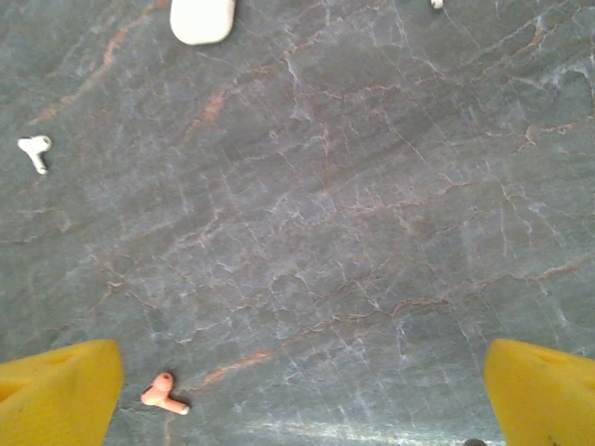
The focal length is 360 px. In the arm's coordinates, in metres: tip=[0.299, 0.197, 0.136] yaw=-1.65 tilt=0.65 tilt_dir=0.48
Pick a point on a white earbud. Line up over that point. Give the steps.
White earbud: pixel (36, 151)
Going straight down, the gripper lands at: (382, 298)
Offset right in the picture ≈ -0.279 m
Offset up in the picture ≈ 0.109 m
Picture right, in the arm's axes = (cos(yaw), sin(yaw)) = (cos(-1.65), sin(-1.65)) = (-0.079, -0.997)
Picture up, in the arm's axes = (-sin(yaw), cos(yaw)) = (0.997, -0.079)
Move = offset right × picture right + offset up × picture up = -0.279 × (-0.079, -0.997) + 0.109 × (0.997, -0.079) = (0.131, 0.270) m
New position = tip + move = (0.299, 0.197) + (0.131, 0.270) = (0.430, 0.467) m
Length of the move = √(0.131² + 0.270²) = 0.300 m
Lined up to begin with (within 0.02 m)? 0.300 ≥ 0.02, so no
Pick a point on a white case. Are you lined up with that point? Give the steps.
White case: pixel (202, 19)
Going straight down, the gripper lands at: (382, 298)
Offset right in the picture ≈ -0.109 m
Offset up in the picture ≈ 0.179 m
Picture right, in the arm's axes = (cos(yaw), sin(yaw)) = (cos(-1.65), sin(-1.65)) = (-0.079, -0.997)
Picture up, in the arm's axes = (-sin(yaw), cos(yaw)) = (0.997, -0.079)
Move = offset right × picture right + offset up × picture up = -0.109 × (-0.079, -0.997) + 0.179 × (0.997, -0.079) = (0.187, 0.095) m
New position = tip + move = (0.299, 0.197) + (0.187, 0.095) = (0.486, 0.292) m
Length of the move = √(0.187² + 0.095²) = 0.210 m
Lined up (within 0.02 m)? 0.210 ≥ 0.02, so no
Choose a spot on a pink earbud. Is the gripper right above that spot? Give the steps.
Pink earbud: pixel (165, 395)
Going straight down, the gripper lands at: (382, 298)
Offset right in the picture ≈ -0.144 m
Offset up in the picture ≈ -0.070 m
Picture right, in the arm's axes = (cos(yaw), sin(yaw)) = (cos(-1.65), sin(-1.65)) = (-0.079, -0.997)
Picture up, in the arm's axes = (-sin(yaw), cos(yaw)) = (0.997, -0.079)
Move = offset right × picture right + offset up × picture up = -0.144 × (-0.079, -0.997) + (-0.070) × (0.997, -0.079) = (-0.058, 0.149) m
New position = tip + move = (0.299, 0.197) + (-0.058, 0.149) = (0.241, 0.346) m
Length of the move = √((-0.058)² + 0.149²) = 0.160 m
Lined up (within 0.02 m)? 0.160 ≥ 0.02, so no
